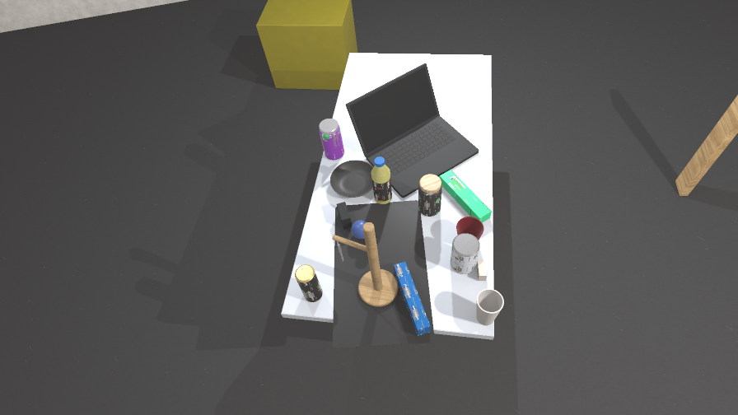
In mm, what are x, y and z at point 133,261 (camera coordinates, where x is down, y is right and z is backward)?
(254, -1110, -2177)

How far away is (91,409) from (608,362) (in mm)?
1988

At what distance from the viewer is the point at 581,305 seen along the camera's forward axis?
186.6 centimetres

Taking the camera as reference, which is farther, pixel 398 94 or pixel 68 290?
pixel 68 290

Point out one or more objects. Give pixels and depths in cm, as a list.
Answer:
- bottle (381, 181): 139.5 cm
- can (464, 253): 123.9 cm
- jar (331, 138): 152.5 cm

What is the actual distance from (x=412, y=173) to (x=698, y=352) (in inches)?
50.45

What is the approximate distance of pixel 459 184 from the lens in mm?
1463

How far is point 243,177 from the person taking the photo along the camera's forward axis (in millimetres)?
2419

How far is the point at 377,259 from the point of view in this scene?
1.167 m

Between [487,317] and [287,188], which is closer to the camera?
[487,317]

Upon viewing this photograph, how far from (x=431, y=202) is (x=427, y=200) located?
0.046 ft

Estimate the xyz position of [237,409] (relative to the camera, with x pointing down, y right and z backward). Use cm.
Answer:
(76.5, -49.7, -175.0)

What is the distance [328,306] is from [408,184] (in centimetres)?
48.1

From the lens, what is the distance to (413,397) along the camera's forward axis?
1.721 m

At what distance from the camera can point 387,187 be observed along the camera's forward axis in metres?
1.427

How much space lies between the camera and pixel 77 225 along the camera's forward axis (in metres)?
2.331

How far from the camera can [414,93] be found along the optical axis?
5.249 ft

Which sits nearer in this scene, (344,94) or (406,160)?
(406,160)
